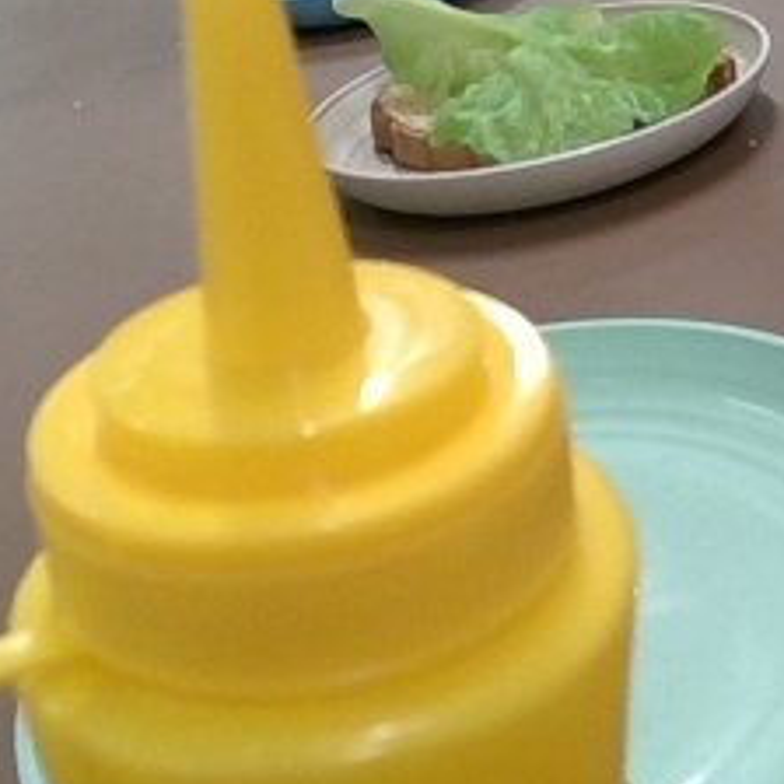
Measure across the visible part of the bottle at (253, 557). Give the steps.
Real size: about 3.8 cm
Edges: (45, 551), (636, 570)
Size in the image = sqrt((636 - 45)^2 + (570 - 551)^2) = 591 px
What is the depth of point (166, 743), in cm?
8.0
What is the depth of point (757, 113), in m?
0.55
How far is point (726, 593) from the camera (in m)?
0.28
